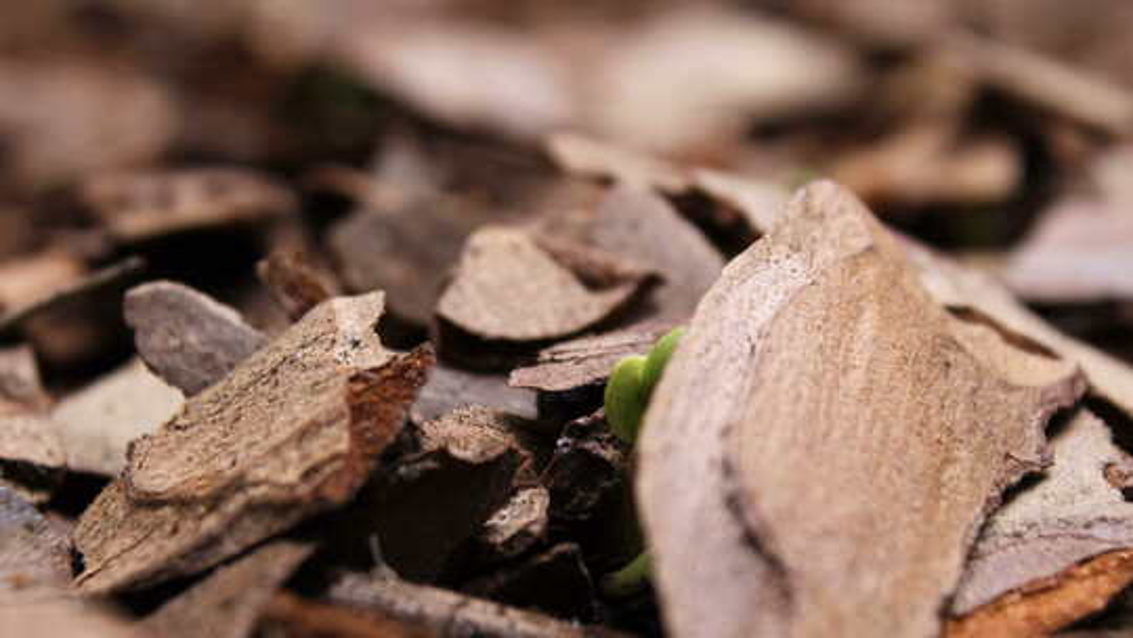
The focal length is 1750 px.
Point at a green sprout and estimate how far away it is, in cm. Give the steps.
Pixel: (628, 431)
Endpoints: (622, 597), (659, 338)
Size in the image = sqrt((659 - 622)**2 + (597 - 338)**2) = 262 px
Physical size ~ 2.7 cm
Distance from the camera = focal length * physical size / size in the image = 1750 * 2.7 / 262 = 18.0 cm
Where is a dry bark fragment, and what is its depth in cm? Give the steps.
Pixel: (252, 450)
Endpoints: (80, 580), (429, 353)
Size in the image = sqrt((429 - 80)**2 + (580 - 353)**2) = 416 px
Physical size ~ 4.2 cm
Distance from the camera = focal length * physical size / size in the image = 1750 * 4.2 / 416 = 17.7 cm
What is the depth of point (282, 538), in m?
0.17
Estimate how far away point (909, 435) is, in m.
0.18
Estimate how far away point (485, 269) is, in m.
0.22
